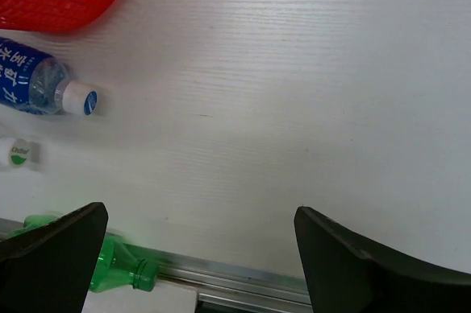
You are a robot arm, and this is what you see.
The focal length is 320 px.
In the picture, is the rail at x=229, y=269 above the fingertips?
No.

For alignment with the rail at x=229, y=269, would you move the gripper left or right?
Right!

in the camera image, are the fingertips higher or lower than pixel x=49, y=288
Higher.

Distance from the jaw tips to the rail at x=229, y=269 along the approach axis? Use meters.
0.057 metres forward.

